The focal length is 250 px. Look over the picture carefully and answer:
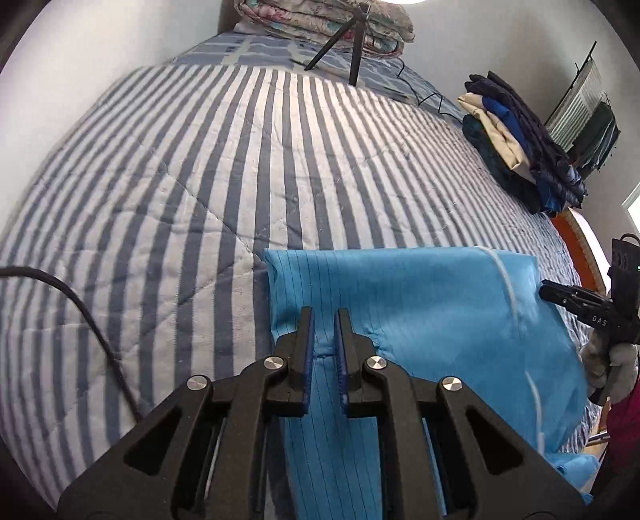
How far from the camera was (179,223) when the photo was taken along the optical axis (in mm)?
156

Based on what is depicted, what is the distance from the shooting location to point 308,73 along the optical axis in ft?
1.43

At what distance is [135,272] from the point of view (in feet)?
0.42

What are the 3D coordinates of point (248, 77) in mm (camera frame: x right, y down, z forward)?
(-123, -302, 331)

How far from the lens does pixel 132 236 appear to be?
0.14 metres

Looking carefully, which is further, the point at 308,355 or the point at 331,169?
the point at 331,169

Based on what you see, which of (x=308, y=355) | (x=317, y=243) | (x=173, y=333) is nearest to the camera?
(x=308, y=355)

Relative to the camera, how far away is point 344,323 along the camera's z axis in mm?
104

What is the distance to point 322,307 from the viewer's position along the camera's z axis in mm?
137

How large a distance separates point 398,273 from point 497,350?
9.5cm

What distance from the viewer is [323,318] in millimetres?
135

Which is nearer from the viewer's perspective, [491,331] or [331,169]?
[491,331]

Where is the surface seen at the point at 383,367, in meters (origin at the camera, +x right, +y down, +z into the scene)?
(0.021, 0.037, 0.074)

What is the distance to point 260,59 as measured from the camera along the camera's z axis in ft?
1.48

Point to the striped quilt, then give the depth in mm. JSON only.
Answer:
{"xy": [180, 180], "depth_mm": 177}

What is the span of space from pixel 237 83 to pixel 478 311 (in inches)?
16.68

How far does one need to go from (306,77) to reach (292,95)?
115 mm

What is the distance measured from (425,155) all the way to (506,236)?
17.9cm
